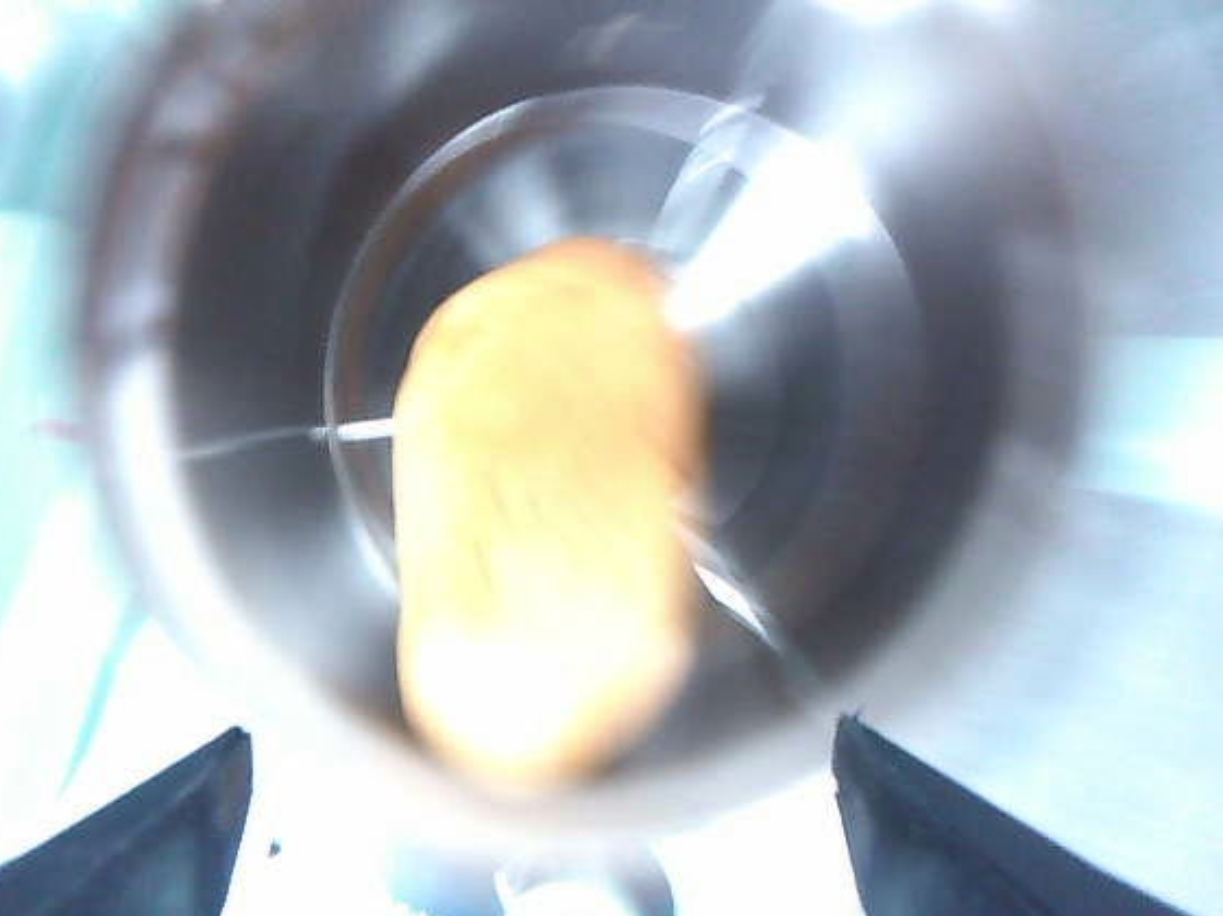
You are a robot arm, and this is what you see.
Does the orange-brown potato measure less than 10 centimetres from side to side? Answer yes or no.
Yes

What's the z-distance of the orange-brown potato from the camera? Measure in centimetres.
Approx. 16.8 centimetres

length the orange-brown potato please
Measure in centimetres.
Approx. 9.6 centimetres

